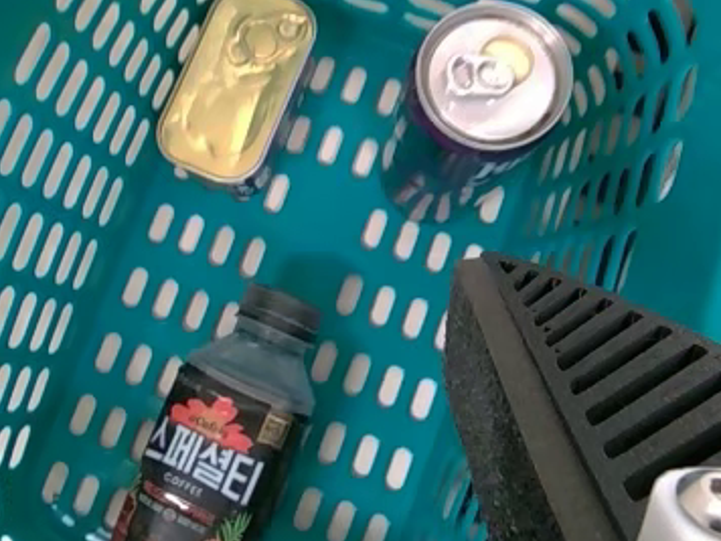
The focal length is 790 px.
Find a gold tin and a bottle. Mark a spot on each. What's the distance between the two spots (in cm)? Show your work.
Gold tin: at (237, 92), depth ≈ 39.4 cm
Bottle: at (227, 432), depth ≈ 34.5 cm
Gap across the image ≈ 15.5 cm
Depth gap = 39.4 - 34.5 = 4.9 cm
Distance = sqrt(gap across the image^2 + depth gap^2) = sqrt(15.5^2 + 4.9^2) = 16.3 cm
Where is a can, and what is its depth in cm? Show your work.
Pixel: (489, 82)
Edge pixels: (416, 56), (520, 161)
Size in the image = sqrt((520 - 416)^2 + (161 - 56)^2) = 148 px
Actual size ≈ 5.3 cm
Depth = focal length * actual size / size in the image = 790 * 5.3 / 148 = 28.3 cm
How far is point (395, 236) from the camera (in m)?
0.425
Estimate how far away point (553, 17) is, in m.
0.360
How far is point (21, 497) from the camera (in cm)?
40.2
